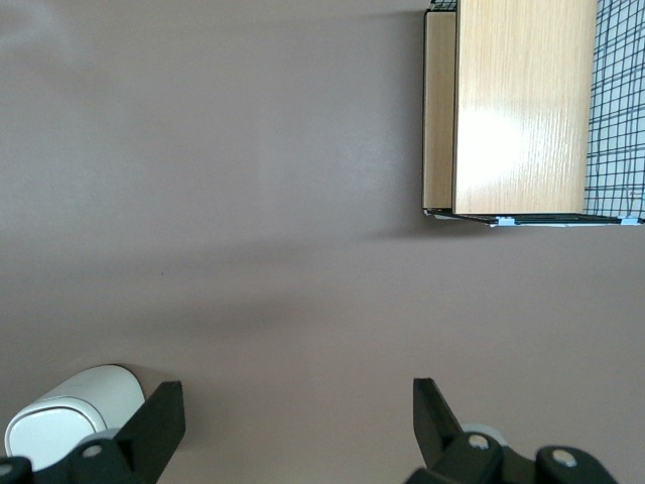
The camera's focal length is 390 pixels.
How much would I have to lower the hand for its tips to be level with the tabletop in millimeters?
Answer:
Around 461 mm.
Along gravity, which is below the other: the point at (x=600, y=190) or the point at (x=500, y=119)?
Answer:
The point at (x=500, y=119).
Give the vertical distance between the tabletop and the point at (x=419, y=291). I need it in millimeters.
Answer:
Around 0 mm.
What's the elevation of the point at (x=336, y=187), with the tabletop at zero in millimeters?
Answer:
Around 0 mm.
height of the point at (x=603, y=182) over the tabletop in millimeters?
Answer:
Around 180 mm.
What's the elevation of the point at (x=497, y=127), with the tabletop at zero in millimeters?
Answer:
Around 154 mm.
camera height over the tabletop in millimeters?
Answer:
Around 608 mm.
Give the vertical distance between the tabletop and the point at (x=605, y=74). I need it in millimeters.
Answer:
Around 167 mm.
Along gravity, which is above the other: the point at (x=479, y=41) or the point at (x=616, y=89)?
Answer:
The point at (x=616, y=89).
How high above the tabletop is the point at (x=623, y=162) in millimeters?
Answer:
Around 204 mm.
